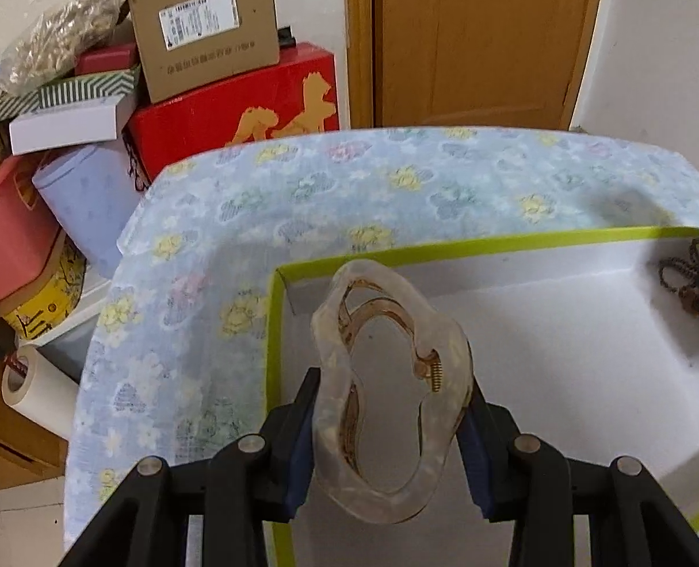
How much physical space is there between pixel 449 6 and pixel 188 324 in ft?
2.957

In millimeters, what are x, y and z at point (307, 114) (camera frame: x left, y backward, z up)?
(88, -635, 330)

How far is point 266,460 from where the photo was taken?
76 mm

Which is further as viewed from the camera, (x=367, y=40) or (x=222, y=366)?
(x=367, y=40)

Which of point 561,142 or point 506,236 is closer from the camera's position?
point 506,236

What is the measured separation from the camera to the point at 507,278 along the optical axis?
16.6 cm

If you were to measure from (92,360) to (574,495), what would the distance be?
22.6 cm

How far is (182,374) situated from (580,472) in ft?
0.543

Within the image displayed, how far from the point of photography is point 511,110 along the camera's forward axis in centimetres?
96.8

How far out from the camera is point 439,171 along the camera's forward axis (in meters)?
0.243

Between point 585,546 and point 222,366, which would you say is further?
point 222,366

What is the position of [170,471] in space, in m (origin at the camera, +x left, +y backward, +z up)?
(0.046, -0.071, -0.046)

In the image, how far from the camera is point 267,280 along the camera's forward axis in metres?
0.189

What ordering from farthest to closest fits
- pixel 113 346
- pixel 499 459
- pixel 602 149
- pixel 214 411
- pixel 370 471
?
pixel 602 149 > pixel 113 346 > pixel 214 411 > pixel 370 471 > pixel 499 459

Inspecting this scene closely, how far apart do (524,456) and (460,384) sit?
3.2 centimetres

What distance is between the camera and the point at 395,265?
154mm

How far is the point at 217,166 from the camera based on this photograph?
0.892ft

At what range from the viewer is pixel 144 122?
1.607ft

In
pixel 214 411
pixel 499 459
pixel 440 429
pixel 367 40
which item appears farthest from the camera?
pixel 367 40

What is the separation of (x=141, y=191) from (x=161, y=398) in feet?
1.772

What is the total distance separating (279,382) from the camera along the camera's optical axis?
123 millimetres

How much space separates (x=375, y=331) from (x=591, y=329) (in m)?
0.112

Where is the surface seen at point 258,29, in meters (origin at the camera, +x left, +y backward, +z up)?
(0.170, -0.478, 0.433)
